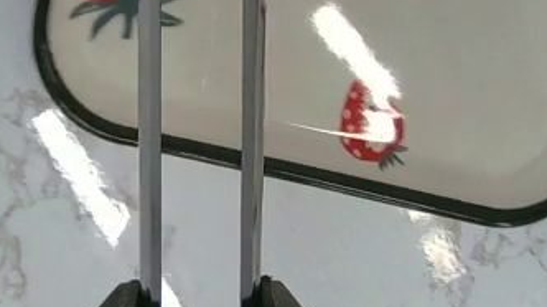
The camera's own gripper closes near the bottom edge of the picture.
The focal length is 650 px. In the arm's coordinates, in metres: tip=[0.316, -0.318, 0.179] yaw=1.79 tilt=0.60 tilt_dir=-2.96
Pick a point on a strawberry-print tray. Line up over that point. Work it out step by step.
Strawberry-print tray: at (463, 17)
Going straight down, the gripper lands at: (194, 164)
Gap right in the picture ≈ 0.123 m
Gap up in the picture ≈ 0.064 m
Picture right, in the arm's axes = (cos(yaw), sin(yaw)) = (cos(1.79), sin(1.79)) = (-0.217, 0.976)
Picture up, in the arm's axes = (-sin(yaw), cos(yaw)) = (-0.976, -0.217)
Move = gap right × picture right + gap up × picture up = 0.123 × (-0.217, 0.976) + 0.064 × (-0.976, -0.217) = (-0.089, 0.106) m
New position = tip + move = (0.316, -0.318) + (-0.089, 0.106) = (0.227, -0.212) m
Distance to move = √((-0.089)² + 0.106²) = 0.138 m
Lined up before moving (within 0.02 m)? 0.138 ≥ 0.02, so no
